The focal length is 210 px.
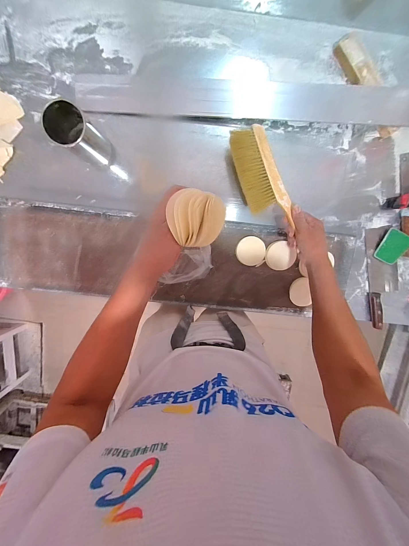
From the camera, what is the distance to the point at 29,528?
6.07 inches

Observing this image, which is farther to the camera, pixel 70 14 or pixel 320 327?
pixel 70 14

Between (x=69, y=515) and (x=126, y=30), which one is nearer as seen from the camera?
(x=69, y=515)

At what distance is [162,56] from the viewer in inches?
22.45

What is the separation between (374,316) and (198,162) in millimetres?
752

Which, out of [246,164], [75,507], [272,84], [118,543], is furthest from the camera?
[272,84]

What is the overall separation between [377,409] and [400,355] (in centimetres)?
218.6

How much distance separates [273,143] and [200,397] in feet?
2.21

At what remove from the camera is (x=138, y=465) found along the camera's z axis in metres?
0.20

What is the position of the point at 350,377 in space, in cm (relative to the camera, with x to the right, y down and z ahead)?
(25.7, 18.4, 36.7)

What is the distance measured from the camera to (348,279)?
26.55 inches

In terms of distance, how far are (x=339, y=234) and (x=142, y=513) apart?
2.392 ft

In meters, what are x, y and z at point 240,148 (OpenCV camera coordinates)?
(0.092, -0.316, 0.531)

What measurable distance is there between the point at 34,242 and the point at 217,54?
0.74 meters

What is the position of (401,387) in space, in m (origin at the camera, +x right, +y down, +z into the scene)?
(1.706, 0.995, 1.804)

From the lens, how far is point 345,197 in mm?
636

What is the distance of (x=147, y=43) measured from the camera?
22.32 inches

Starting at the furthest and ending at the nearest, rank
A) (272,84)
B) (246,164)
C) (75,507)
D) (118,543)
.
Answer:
(272,84), (246,164), (75,507), (118,543)

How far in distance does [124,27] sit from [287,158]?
56.6 centimetres

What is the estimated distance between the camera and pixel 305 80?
577 millimetres

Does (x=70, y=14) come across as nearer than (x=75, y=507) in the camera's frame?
No

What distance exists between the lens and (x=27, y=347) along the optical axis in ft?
5.06

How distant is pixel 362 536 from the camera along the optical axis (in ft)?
0.51
